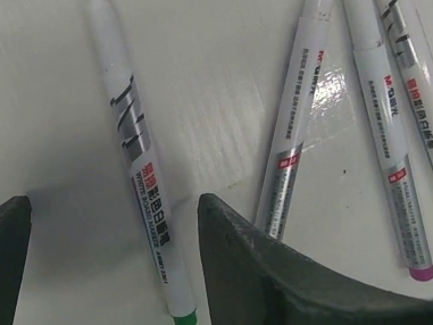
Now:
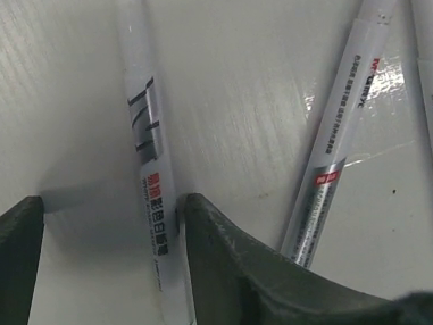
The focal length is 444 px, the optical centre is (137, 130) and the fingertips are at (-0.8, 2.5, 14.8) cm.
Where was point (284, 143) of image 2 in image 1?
[248, 134]
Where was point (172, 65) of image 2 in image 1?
[143, 68]
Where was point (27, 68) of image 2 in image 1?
[4, 78]
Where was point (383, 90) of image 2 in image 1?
[327, 79]
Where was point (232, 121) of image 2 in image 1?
[200, 117]
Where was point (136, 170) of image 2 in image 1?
[124, 167]
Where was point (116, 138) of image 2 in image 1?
[99, 137]
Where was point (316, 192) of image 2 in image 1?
[280, 175]
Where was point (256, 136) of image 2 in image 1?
[222, 130]
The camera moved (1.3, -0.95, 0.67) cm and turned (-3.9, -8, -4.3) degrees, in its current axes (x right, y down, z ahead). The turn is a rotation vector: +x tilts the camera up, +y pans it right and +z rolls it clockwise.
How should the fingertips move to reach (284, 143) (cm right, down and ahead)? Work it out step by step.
Match in image 1: (248, 134)
Lens distortion: small
With the camera's turn undone = (248, 134) rotated by (3.9, 8, 4.3) degrees = (317, 114)
Disparity in x = 317 − 284 = 33 px
Pixels from centre = 317 − 137 = 180 px
Depth = (focal length × move right − pixels from centre × move ahead) ÷ disparity = (444 × 1.3 − 180 × 0.67) ÷ 33 = (577.2 − 120.6) ÷ 33 = 456.6 ÷ 33 = 13.8 cm
Right of the camera = (x − centre x) × depth ÷ focal length = (284 − 137) × 13.8 ÷ 444 = 4.6 cm
Down from the camera = (y − centre y) × depth ÷ focal length = (143 − 130) × 13.8 ÷ 444 = 0.4 cm
Offset = (right, down, depth) − fingertips = (4.6, 0.4, 13.8) − (-0.8, 2.5, 14.8) = (5.4, -2.1, -1.0) cm
If I closed now, would that point be between the fingertips? no
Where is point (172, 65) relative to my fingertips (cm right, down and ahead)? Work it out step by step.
Match in image 1: (143, 68)
Lens distortion: small
With the camera's turn undone = (143, 68) rotated by (3.9, 8, 4.3) degrees = (212, 39)
Disparity in x = 212 − 172 = 40 px
Pixels from centre = 212 − 137 = 75 px
Depth = (focal length × move right − pixels from centre × move ahead) ÷ disparity = (444 × 1.3 − 75 × 0.67) ÷ 40 = (577.2 − 50.25) ÷ 40 = 526.95 ÷ 40 = 13.2 cm
Right of the camera = (x − centre x) × depth ÷ focal length = (172 − 137) × 13.2 ÷ 444 = 1.0 cm
Down from the camera = (y − centre y) × depth ÷ focal length = (65 − 130) × 13.2 ÷ 444 = -1.9 cm
Offset = (right, down, depth) − fingertips = (1.0, -1.9, 13.2) − (-0.8, 2.5, 14.8) = (1.8, -4.4, -1.6) cm
If I closed now, would that point be between the fingertips? no
